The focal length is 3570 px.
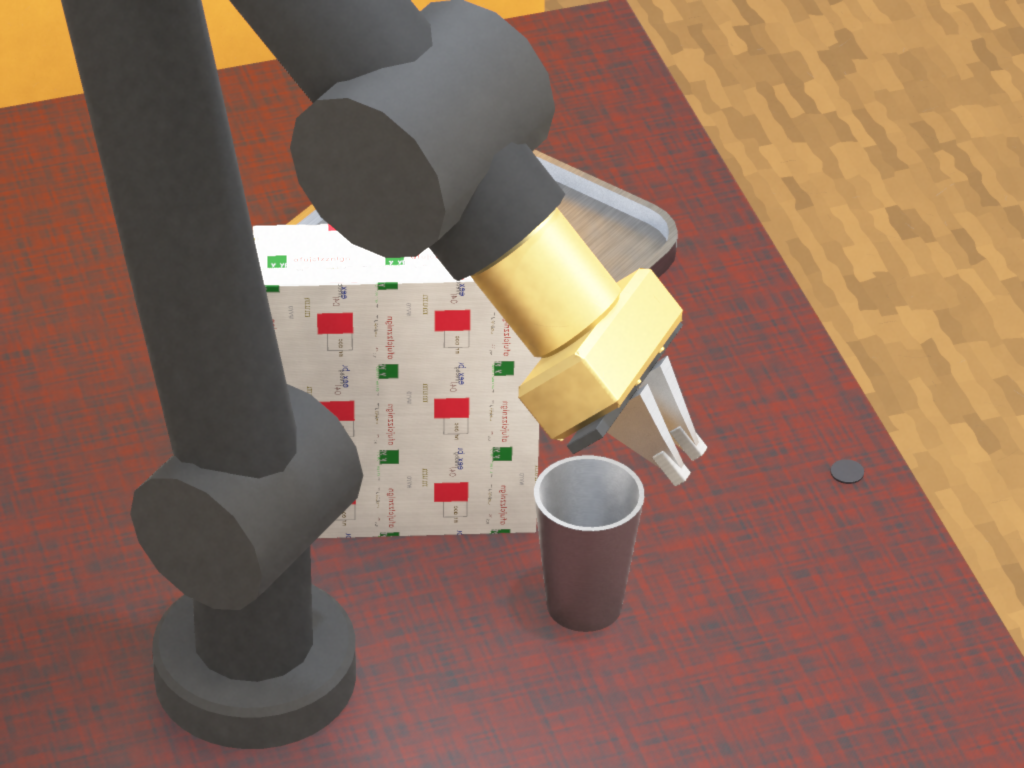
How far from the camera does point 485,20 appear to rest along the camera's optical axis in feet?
5.831

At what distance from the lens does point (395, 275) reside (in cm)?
211.4

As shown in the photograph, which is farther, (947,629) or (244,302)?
(947,629)

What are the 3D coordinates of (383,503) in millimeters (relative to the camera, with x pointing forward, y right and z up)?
(2227, -80, -75)

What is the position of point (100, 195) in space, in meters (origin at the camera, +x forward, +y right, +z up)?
(2.502, -0.289, 0.132)

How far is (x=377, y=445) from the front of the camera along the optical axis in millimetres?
2194

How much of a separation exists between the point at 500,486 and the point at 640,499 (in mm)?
120

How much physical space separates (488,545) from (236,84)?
0.517 metres

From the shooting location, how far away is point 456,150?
173.4 cm

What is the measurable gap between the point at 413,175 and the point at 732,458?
2.047ft

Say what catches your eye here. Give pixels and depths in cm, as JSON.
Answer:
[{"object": "cup", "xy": [587, 538], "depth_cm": 212.1}]

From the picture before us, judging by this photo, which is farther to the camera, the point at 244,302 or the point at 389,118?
the point at 244,302

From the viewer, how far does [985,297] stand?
361.1cm

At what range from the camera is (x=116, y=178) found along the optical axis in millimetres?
1898

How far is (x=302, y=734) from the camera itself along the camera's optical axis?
2107 millimetres

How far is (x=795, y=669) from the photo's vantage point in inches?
85.24

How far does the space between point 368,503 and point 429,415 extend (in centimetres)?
8.2

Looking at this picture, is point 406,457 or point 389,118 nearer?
point 389,118
